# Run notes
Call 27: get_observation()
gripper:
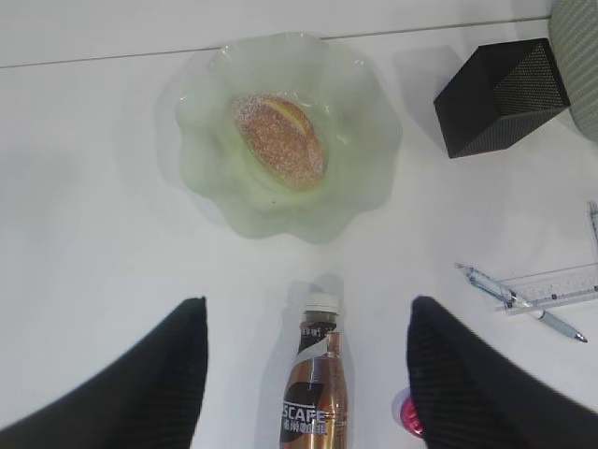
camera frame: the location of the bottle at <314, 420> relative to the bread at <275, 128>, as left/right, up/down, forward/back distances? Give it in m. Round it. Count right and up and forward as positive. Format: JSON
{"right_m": 0.03, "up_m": -0.25, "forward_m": -0.05}
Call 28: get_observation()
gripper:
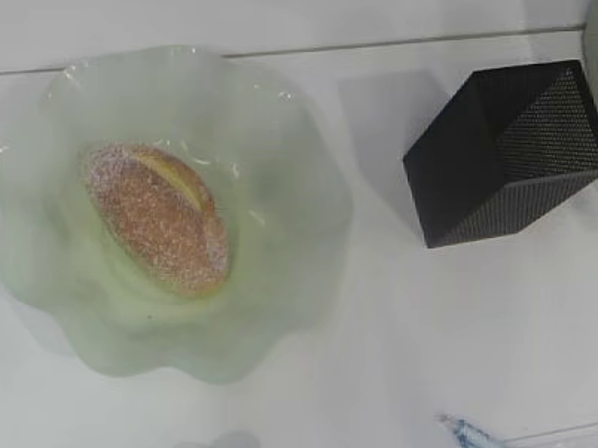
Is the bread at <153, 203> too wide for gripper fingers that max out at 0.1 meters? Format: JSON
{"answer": false}
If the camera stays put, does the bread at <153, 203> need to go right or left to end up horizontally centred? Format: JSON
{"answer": "right"}
